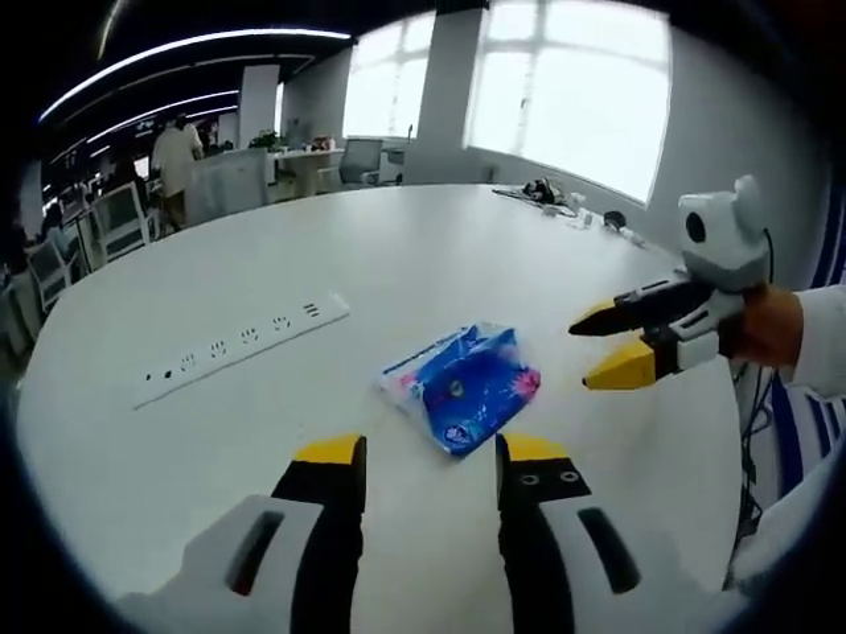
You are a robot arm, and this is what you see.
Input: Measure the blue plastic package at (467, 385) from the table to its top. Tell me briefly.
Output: I'd say 45 millimetres.
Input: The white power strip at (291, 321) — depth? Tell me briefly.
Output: Close to 295 millimetres.
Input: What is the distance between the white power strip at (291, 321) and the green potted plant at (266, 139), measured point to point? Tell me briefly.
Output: Just about 3364 millimetres.
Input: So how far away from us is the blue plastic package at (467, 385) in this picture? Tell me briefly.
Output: 241 millimetres or so.
